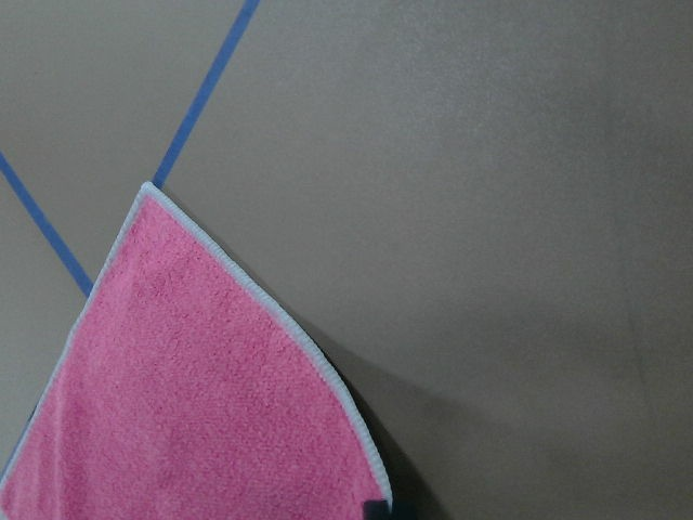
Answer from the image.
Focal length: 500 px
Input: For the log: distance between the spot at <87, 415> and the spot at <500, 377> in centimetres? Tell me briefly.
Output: I get 24.0 cm.
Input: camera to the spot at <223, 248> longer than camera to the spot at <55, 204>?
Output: no
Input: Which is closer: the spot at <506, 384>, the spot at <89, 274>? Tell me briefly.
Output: That would be the spot at <506, 384>.
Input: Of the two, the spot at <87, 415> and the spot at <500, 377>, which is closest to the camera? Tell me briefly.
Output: The spot at <500, 377> is closest.
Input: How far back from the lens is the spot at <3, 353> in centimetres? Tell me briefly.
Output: The depth is 35.7 cm.
